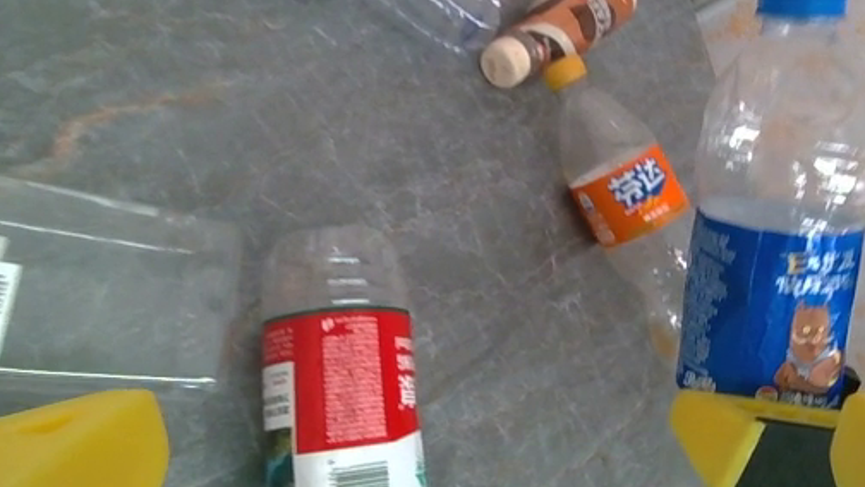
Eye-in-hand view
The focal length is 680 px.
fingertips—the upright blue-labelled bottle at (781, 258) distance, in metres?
About 0.184 metres.
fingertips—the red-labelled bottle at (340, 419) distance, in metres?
About 0.184 metres.
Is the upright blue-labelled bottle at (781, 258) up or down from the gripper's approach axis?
Down.
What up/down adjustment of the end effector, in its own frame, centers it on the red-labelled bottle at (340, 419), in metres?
0.125 metres down.
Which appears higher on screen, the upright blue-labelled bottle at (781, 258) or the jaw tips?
The upright blue-labelled bottle at (781, 258).
